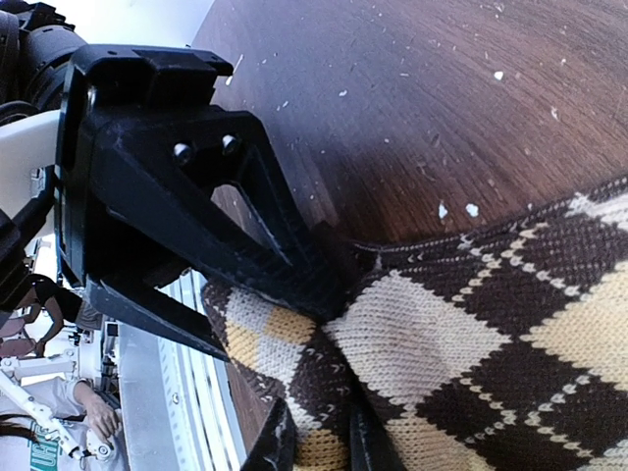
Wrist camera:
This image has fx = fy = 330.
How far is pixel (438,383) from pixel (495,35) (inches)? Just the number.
4.0
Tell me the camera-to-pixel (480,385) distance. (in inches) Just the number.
2.6
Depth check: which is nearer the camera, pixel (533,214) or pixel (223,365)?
pixel (533,214)
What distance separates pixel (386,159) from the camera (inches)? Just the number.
4.4
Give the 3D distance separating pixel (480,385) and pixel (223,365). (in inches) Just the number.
6.3
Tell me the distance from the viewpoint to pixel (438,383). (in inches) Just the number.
2.8
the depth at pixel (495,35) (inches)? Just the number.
3.2
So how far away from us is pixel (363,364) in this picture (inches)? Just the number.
3.1
